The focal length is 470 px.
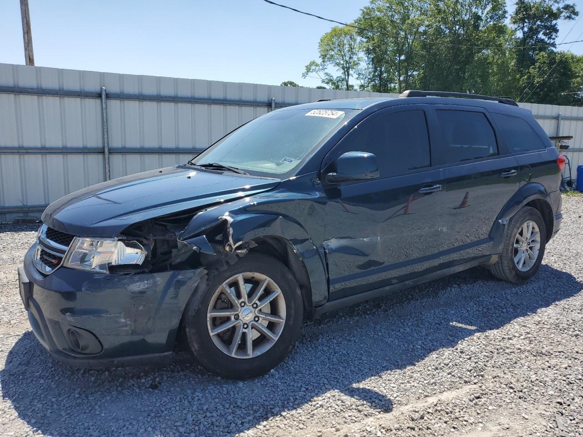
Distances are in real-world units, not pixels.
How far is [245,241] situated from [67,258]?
3.45ft

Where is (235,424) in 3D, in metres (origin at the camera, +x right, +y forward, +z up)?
(-0.31, 2.60, -1.14)

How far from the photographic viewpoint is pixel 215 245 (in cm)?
277

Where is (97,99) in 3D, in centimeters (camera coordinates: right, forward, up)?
(-378, 921, 232)

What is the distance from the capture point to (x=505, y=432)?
2.57 metres

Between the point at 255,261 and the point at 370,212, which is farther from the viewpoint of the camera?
the point at 370,212

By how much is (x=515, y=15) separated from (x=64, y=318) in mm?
51130

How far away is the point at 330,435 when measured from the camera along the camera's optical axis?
252cm

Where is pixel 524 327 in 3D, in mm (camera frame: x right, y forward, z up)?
(1959, 3967, -914)

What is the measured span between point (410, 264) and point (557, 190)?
101 inches

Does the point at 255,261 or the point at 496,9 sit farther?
the point at 496,9

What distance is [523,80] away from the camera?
142 ft

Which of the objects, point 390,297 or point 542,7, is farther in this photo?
point 542,7

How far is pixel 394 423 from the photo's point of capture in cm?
262

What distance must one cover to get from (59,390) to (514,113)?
4.94 m

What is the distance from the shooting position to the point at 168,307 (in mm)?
2746

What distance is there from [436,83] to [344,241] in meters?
48.8

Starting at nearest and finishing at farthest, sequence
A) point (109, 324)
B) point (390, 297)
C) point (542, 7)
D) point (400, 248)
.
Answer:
point (109, 324)
point (400, 248)
point (390, 297)
point (542, 7)

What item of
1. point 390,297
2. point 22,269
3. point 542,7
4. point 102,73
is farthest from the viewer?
point 542,7

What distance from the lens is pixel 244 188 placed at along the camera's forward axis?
124 inches

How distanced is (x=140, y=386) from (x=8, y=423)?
72 cm

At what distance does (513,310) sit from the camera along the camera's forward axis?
14.3 feet

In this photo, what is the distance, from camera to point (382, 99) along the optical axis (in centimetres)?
399
